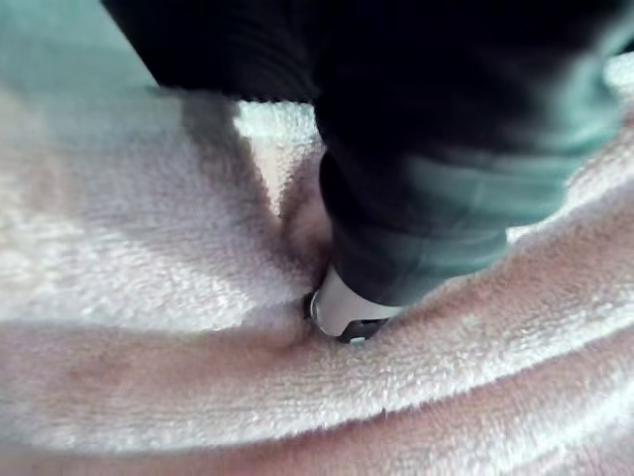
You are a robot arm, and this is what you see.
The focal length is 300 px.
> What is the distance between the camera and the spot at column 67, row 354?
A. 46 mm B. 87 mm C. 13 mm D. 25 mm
B
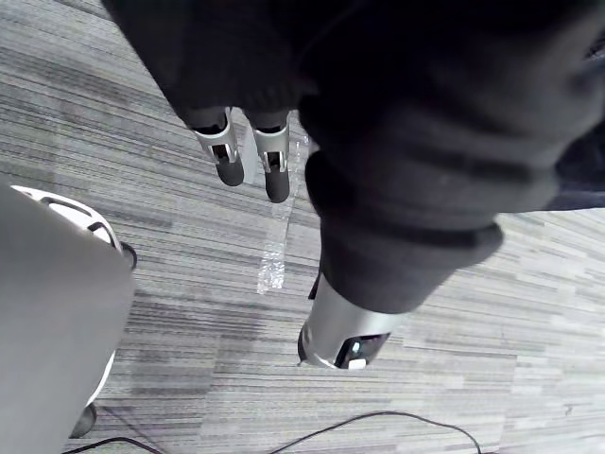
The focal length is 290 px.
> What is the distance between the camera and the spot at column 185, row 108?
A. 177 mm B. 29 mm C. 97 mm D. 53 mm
C
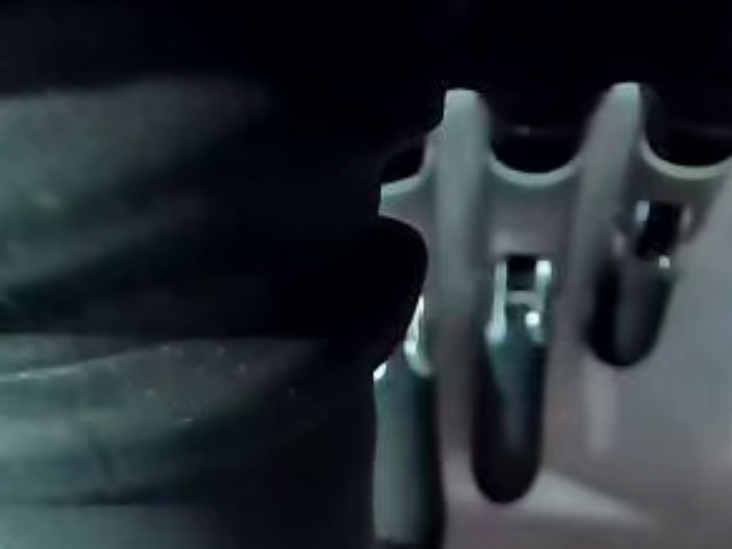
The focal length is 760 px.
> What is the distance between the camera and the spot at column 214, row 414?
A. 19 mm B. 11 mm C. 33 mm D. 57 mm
D
